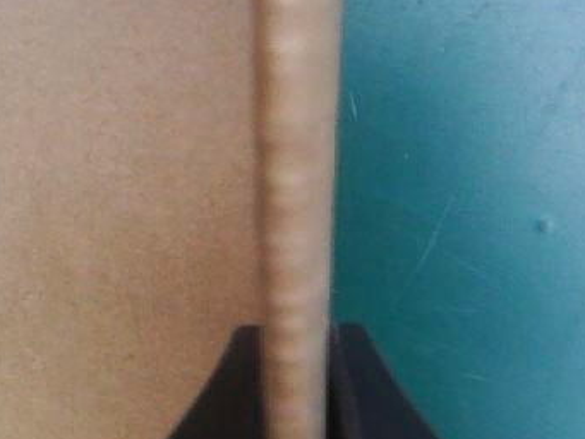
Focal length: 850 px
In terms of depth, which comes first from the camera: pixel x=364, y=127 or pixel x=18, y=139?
pixel x=18, y=139
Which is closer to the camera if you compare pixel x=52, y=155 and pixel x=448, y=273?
pixel x=52, y=155
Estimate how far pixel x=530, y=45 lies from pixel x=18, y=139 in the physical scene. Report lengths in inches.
7.1
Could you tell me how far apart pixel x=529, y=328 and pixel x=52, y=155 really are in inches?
6.9
